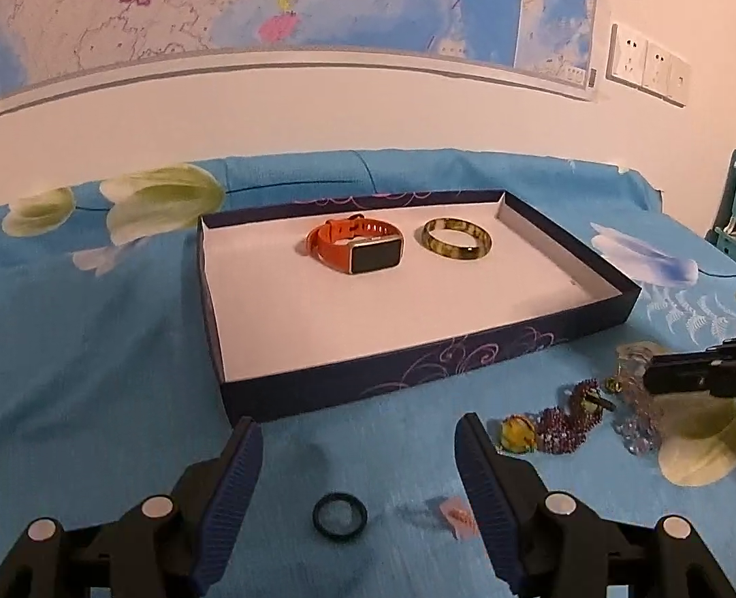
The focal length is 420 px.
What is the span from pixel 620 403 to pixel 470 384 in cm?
10.0

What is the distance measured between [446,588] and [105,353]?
0.220m

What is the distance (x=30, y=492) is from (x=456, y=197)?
40.0cm

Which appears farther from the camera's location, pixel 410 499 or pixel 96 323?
pixel 96 323

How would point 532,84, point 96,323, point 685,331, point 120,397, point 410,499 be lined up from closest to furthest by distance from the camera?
point 410,499 < point 120,397 < point 96,323 < point 685,331 < point 532,84

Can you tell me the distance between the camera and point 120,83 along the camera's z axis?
305 millimetres

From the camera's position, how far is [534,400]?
21.9 cm

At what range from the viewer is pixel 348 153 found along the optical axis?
421 millimetres

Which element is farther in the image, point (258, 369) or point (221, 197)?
point (221, 197)

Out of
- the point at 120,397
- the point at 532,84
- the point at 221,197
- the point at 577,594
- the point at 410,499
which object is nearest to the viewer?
the point at 577,594

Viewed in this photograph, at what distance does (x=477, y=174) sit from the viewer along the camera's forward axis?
18.48 inches

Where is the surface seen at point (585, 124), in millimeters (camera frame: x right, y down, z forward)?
(315, -255, 511)

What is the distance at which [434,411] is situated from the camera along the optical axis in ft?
0.684

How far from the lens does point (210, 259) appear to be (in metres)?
0.303

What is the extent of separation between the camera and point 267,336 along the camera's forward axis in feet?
0.789

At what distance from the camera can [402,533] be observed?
0.498ft

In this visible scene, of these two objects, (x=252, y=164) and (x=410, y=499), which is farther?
(x=252, y=164)

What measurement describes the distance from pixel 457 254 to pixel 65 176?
0.384m

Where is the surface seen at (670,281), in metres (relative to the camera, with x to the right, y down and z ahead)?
(0.316, -0.022, 0.355)

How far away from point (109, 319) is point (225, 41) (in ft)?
0.888

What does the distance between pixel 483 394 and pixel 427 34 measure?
370 mm

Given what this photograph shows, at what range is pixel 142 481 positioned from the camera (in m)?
0.155

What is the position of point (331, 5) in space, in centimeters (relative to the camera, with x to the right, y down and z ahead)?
(-3.3, -28.5, 33.3)
